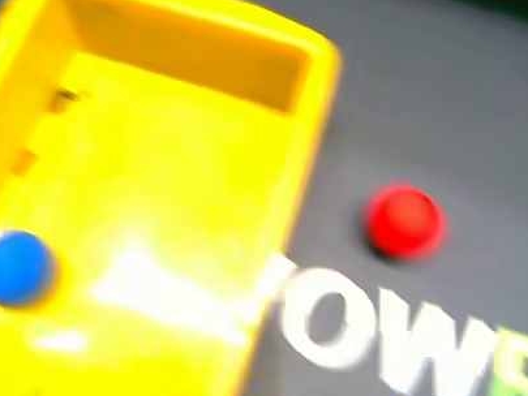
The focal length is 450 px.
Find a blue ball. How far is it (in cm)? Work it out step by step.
Pixel: (12, 267)
Opposite edges: (12, 231), (12, 306)
Size in the image = 306 - 231 = 75 px
Physical size: about 3.3 cm
Depth = focal length * physical size / size in the image = 450 * 3.3 / 75 = 19.8 cm
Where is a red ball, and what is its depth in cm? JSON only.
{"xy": [404, 222], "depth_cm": 20.7}
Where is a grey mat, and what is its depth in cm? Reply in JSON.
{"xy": [505, 94], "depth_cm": 25.6}
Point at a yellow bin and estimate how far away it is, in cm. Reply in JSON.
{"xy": [312, 102], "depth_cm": 20.3}
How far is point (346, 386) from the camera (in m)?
0.203
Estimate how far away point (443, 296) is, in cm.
21.7
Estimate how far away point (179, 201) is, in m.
0.231
